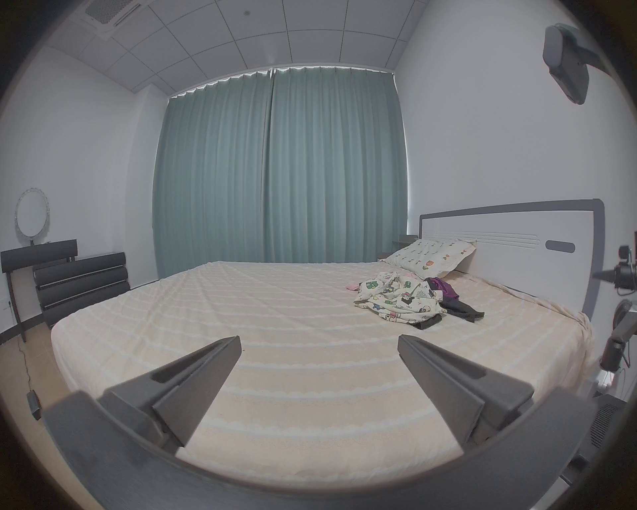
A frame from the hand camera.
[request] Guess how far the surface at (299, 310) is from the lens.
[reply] about 605 mm
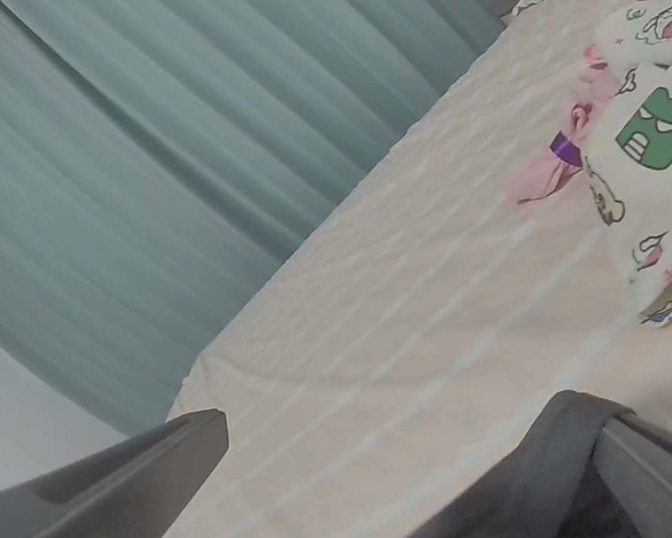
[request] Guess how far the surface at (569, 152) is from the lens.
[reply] about 287 mm
